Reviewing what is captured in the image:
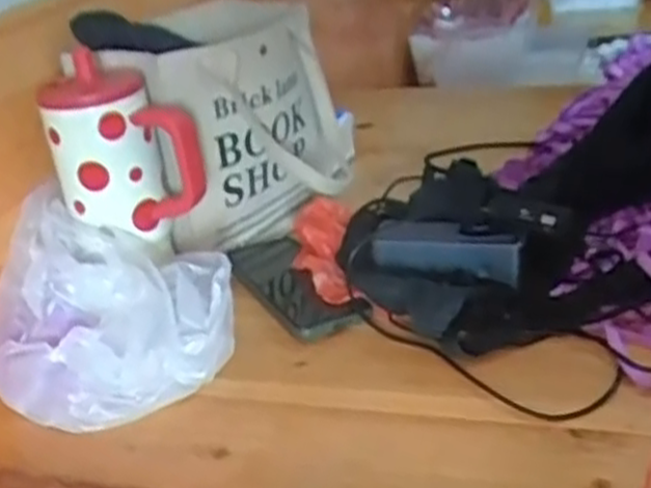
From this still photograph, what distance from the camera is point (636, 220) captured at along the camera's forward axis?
0.719 m

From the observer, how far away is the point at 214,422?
614 millimetres

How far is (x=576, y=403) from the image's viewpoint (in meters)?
0.582

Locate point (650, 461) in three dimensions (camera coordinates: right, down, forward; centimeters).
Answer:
(20.6, 13.8, 52.1)

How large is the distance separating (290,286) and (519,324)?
297 millimetres

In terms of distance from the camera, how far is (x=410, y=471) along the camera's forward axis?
0.543 metres

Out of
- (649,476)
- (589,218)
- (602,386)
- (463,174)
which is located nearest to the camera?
(649,476)

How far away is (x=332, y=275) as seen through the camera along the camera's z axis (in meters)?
0.742

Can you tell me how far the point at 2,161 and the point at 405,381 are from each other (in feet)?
1.372

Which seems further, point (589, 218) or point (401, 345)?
point (589, 218)

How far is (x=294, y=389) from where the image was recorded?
2.098 feet

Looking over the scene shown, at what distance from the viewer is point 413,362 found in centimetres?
64.3

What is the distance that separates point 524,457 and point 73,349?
34.1 centimetres

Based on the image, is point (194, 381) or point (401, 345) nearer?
point (194, 381)

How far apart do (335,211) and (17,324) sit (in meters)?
0.315

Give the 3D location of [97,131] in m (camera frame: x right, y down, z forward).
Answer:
(-0.184, -0.091, 0.672)

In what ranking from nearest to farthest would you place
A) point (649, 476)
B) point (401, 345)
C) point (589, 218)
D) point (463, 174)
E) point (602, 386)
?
point (649, 476) < point (602, 386) < point (401, 345) < point (589, 218) < point (463, 174)

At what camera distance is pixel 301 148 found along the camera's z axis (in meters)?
0.863

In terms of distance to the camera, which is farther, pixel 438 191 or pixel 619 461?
pixel 438 191

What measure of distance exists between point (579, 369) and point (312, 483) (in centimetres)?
21.9

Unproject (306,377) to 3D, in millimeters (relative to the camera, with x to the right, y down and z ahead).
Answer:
(-15, 105, 652)

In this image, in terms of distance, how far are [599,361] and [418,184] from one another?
28.4 centimetres

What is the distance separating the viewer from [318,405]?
2.027ft
